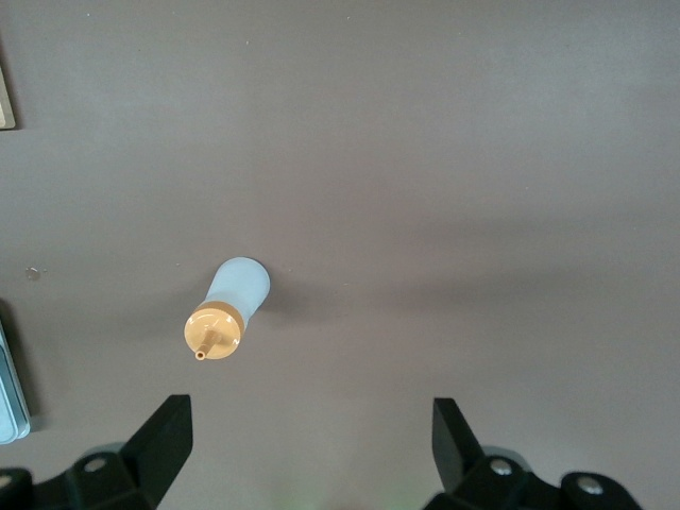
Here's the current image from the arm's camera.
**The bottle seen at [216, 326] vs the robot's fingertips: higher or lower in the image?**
Higher.

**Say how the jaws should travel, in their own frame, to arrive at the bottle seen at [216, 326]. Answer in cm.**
Left: 10.4 centimetres, down: 3.0 centimetres, forward: 21.5 centimetres.

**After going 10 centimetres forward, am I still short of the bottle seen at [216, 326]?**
Yes.

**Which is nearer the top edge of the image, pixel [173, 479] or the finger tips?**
The finger tips.

